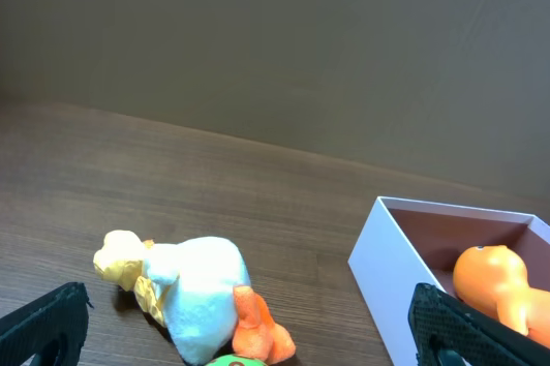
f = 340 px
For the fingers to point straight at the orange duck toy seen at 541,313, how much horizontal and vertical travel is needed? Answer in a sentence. Go 24.7 cm to the right and 15.3 cm down.
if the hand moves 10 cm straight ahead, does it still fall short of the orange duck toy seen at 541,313 yes
